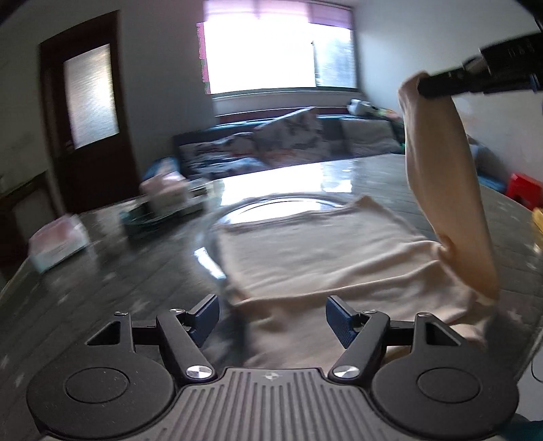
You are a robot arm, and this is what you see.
Looking at this photo, what's the depth of the pale garment at (326, 258)? Reply in plain English. Looks like 31.5 cm.
Locate the pink-and-white packet with one point. (58, 244)
Give me the depth of the dark wooden door. Reply in plain English. It's about 172.9 cm away.
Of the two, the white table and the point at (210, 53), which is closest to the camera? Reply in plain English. There isn't a white table in this view.
